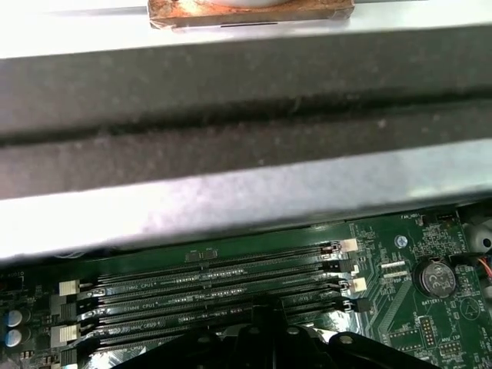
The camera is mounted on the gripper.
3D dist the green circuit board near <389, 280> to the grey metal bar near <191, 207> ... 0.182 m
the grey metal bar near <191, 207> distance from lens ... 0.028 m
